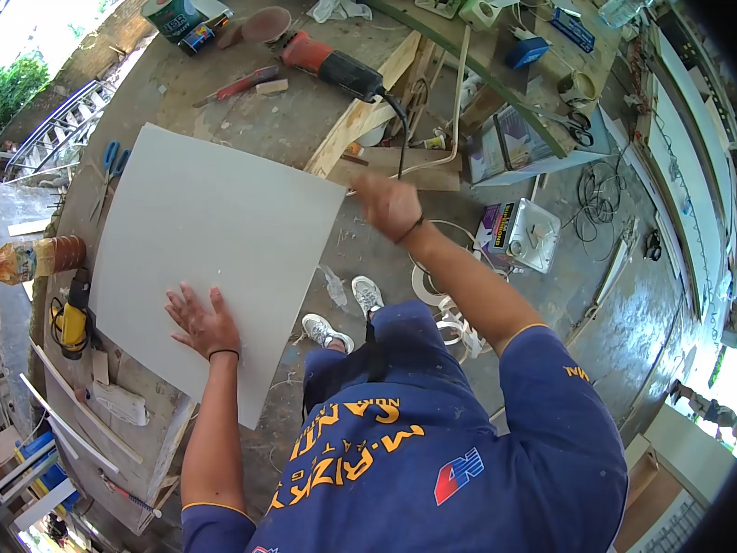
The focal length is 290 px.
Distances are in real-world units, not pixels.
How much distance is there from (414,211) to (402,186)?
0.132 ft

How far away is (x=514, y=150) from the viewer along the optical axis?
85.0 centimetres

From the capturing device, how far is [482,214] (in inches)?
50.54

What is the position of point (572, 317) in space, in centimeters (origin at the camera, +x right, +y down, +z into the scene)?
(126.9, 25.1, 141.0)

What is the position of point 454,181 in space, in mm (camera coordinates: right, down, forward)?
(413, -445, 1259)

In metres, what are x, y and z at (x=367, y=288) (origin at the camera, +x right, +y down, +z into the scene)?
(-0.005, 0.052, 1.253)

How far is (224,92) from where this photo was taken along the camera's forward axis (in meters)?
0.399

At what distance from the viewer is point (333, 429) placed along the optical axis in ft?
0.920

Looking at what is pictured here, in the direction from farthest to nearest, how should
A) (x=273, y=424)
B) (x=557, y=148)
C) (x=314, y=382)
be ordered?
(x=273, y=424)
(x=314, y=382)
(x=557, y=148)

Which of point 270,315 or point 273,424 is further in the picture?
point 273,424

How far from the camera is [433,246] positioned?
0.391 metres

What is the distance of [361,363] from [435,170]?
1023 mm

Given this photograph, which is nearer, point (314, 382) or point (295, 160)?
point (295, 160)

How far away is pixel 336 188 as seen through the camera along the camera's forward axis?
41.8cm

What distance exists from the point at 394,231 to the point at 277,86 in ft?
1.062

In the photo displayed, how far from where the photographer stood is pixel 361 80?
376mm

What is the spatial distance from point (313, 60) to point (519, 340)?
0.507 m

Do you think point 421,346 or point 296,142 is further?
point 421,346

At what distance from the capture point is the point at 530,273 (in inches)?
52.44

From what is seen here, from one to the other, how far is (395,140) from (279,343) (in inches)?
42.59

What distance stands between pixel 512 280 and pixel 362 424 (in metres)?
1.251

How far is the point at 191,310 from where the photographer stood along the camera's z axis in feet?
1.329

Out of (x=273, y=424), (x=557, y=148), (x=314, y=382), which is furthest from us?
(x=273, y=424)
